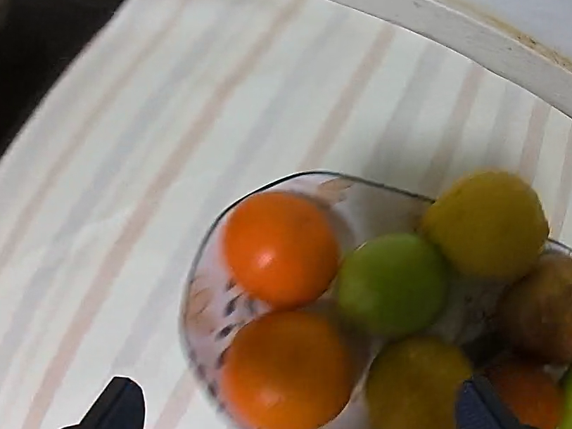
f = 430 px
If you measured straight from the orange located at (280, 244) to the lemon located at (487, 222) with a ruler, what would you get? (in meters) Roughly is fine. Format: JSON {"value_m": 0.10}
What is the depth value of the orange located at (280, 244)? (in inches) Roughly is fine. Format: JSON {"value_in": 8}
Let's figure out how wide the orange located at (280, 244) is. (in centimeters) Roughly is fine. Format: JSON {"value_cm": 5}
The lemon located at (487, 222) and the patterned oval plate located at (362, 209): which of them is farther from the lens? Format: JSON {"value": "patterned oval plate"}
